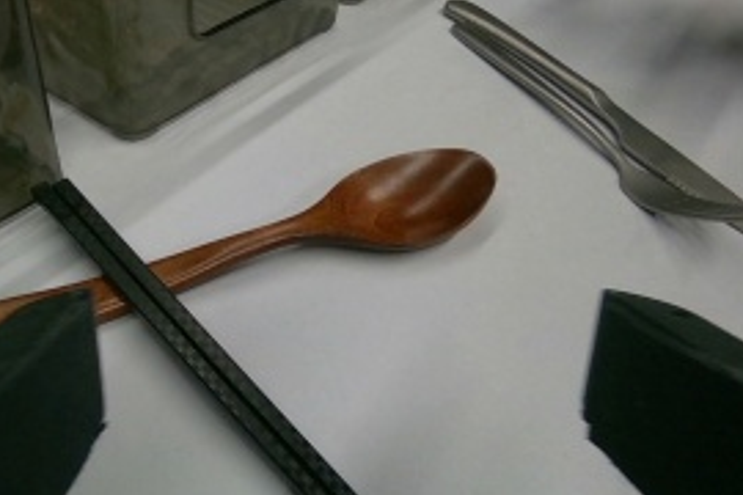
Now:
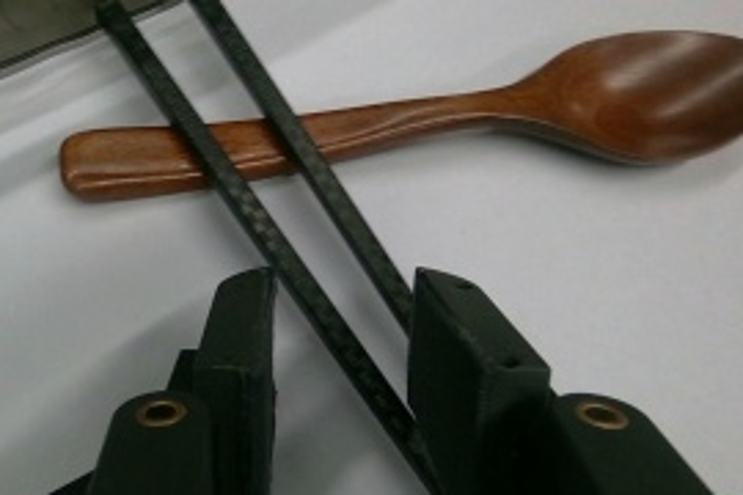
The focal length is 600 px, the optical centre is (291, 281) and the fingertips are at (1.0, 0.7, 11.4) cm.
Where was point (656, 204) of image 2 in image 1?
[430, 274]
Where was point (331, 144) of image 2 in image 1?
[175, 279]
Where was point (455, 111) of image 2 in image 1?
[265, 238]
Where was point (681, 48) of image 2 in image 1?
[417, 163]
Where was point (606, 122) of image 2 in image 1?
[383, 223]
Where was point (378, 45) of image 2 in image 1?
[208, 199]
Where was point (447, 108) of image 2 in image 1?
[258, 237]
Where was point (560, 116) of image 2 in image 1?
[345, 226]
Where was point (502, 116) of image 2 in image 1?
[301, 235]
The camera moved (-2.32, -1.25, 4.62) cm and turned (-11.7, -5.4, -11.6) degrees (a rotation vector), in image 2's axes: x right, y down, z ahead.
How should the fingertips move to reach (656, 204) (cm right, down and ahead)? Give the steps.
Same point in image 1: (430, 274)
Lens distortion: small
With the camera's turn undone = (430, 274) rotated by (11.7, 5.4, 11.6) degrees = (505, 184)
Shift in x = 505 - 656 = -151 px
Pixels from centre = 505 - 291 = 214 px
Depth = (focal length * move right - pixels from centre * move ahead) / shift = (600 * (-2.32) - 214 * 4.62) / (-151) = (-1392 - 988.68) / (-151) = -2380.68 / (-151) = 15.8 cm
Right of the camera = (x - centre x) * depth / focal length = (656 - 291) * 15.8 / 600 = 9.6 cm
Down from the camera = (y - centre y) * depth / focal length = (204 - 281) * 15.8 / 600 = -2.0 cm
Offset = (right, down, depth) - fingertips = (9.6, -2.0, 15.8) - (1.0, 0.7, 11.4) = (8.6, -2.7, 4.4) cm
Between the fingers? no
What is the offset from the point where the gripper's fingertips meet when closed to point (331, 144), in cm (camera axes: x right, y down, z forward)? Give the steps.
Same point in image 1: (175, 279)
Lens distortion: small
With the camera's turn undone = (175, 279) rotated by (11.7, 5.4, 11.6) degrees = (246, 138)
Shift in x = 246 - 331 = -85 px
Pixels from centre = 246 - 291 = -45 px
Depth = (focal length * move right - pixels from centre * move ahead) / shift = (600 * (-2.32) - (-45) * 4.62) / (-85) = (-1392 - (-207.9)) / (-85) = -1184.1 / (-85) = 13.9 cm
Right of the camera = (x - centre x) * depth / focal length = (331 - 291) * 13.9 / 600 = 0.9 cm
Down from the camera = (y - centre y) * depth / focal length = (144 - 281) * 13.9 / 600 = -3.2 cm
Offset = (right, down, depth) - fingertips = (0.9, -3.2, 13.9) - (1.0, 0.7, 11.4) = (-0.1, -3.9, 2.5) cm
Between the fingers? no
